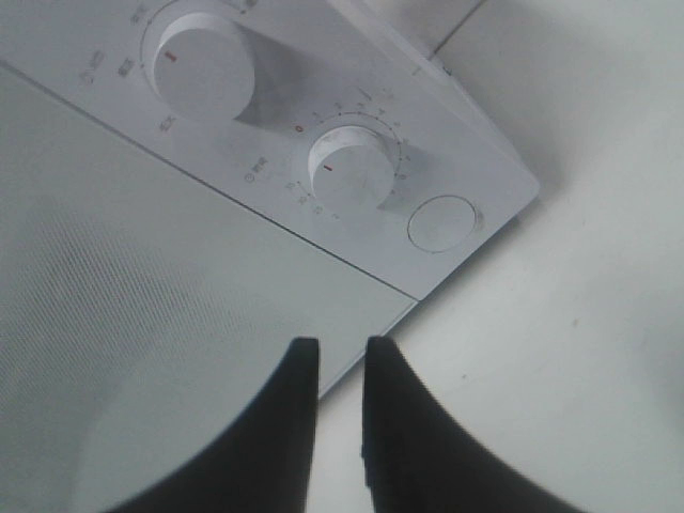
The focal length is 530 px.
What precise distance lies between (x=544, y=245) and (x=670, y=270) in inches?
2.61

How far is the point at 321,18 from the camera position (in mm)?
206

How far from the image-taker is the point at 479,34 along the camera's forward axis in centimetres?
44.0

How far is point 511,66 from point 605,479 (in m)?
0.280

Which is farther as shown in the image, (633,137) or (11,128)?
(633,137)

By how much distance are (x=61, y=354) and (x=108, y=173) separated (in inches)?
4.38

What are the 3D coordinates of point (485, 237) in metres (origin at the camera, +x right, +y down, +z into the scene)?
(0.074, 0.000, 0.278)

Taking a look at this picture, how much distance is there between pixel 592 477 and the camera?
0.658 ft

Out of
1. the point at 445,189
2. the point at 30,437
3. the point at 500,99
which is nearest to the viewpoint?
the point at 445,189

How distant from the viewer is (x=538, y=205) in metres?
0.292

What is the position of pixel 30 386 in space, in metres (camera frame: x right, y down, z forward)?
(-0.166, 0.080, 0.288)

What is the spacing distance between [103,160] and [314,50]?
3.99 inches

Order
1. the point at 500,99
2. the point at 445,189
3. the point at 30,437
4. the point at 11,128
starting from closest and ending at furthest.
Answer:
the point at 11,128 → the point at 445,189 → the point at 30,437 → the point at 500,99

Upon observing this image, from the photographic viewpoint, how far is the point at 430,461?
72 mm

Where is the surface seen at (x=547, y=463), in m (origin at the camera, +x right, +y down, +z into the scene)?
(0.083, 0.091, 0.217)

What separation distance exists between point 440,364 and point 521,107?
0.573 feet

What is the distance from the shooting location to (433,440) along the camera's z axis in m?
0.078

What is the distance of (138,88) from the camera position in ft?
0.699

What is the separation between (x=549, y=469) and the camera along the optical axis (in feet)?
0.706

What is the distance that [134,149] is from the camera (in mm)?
227

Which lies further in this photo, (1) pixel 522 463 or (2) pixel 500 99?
(2) pixel 500 99

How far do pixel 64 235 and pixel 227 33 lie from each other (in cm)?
12.4
